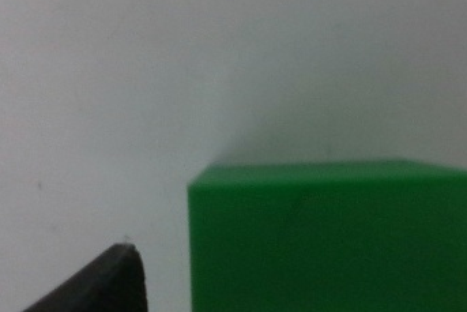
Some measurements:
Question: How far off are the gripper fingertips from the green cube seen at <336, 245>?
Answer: Estimated at 1.7 cm.

